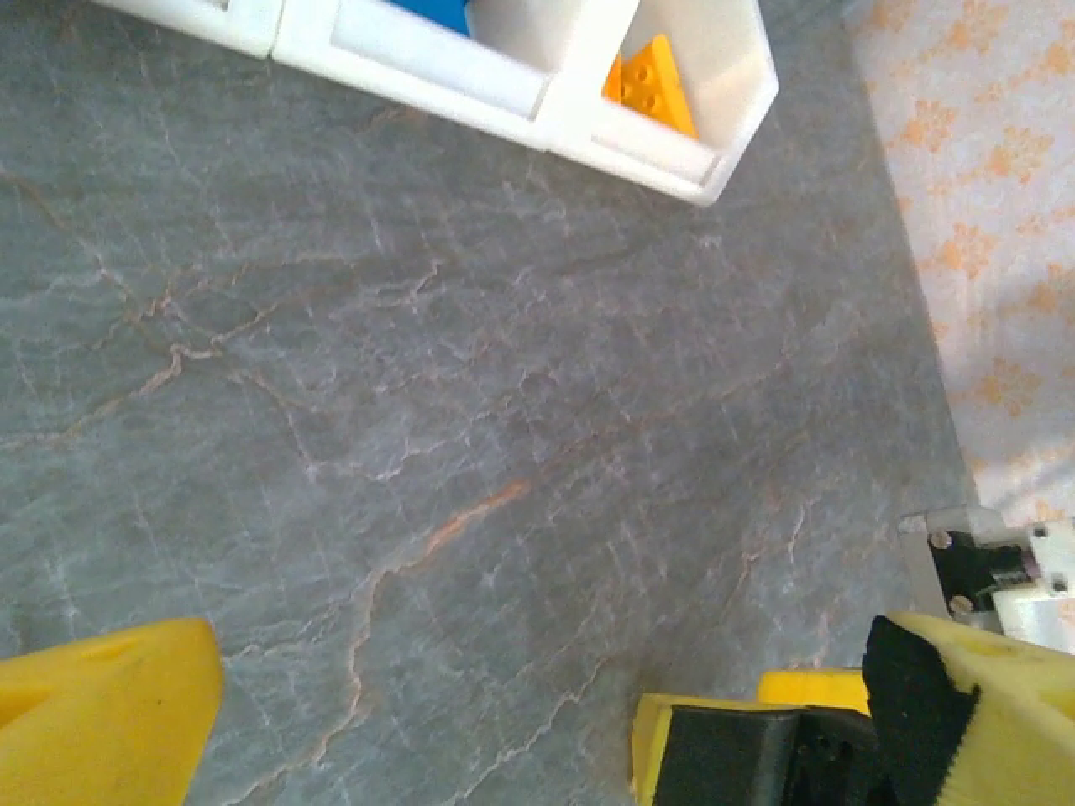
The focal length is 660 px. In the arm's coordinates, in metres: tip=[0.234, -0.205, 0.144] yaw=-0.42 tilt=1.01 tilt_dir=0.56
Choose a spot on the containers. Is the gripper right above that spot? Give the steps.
Containers: at (555, 104)
Where the gripper would land: (235, 640)
Gap right in the image ≈ 0.085 m
Gap up in the image ≈ 0.209 m
Image right, in the arm's axes = (cos(yaw), sin(yaw)) = (cos(-0.42), sin(-0.42)) = (0.913, -0.408)
Image up, in the arm's axes = (-sin(yaw), cos(yaw)) = (0.408, 0.913)
Move = gap right * image right + gap up * image up = 0.085 * (0.913, -0.408) + 0.209 * (0.408, 0.913) = (0.163, 0.156) m
New position = tip + move = (0.234, -0.205) + (0.163, 0.156) = (0.397, -0.049) m
Distance to move = sqrt(0.163^2 + 0.156^2) = 0.226 m
Lined up (within 0.02 m)? 0.226 >= 0.02, so no
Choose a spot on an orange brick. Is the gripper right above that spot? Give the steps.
Orange brick: at (655, 86)
Where the gripper would land: (235, 640)
Gap right in the image ≈ 0.168 m
Gap up in the image ≈ 0.279 m
Image right, in the arm's axes = (cos(yaw), sin(yaw)) = (cos(-0.42), sin(-0.42)) = (0.913, -0.408)
Image up, in the arm's axes = (-sin(yaw), cos(yaw)) = (0.408, 0.913)
Move = gap right * image right + gap up * image up = 0.168 * (0.913, -0.408) + 0.279 * (0.408, 0.913) = (0.267, 0.186) m
New position = tip + move = (0.234, -0.205) + (0.267, 0.186) = (0.501, -0.019) m
Distance to move = sqrt(0.267^2 + 0.186^2) = 0.325 m
Lined up (within 0.02 m)? 0.325 >= 0.02, so no
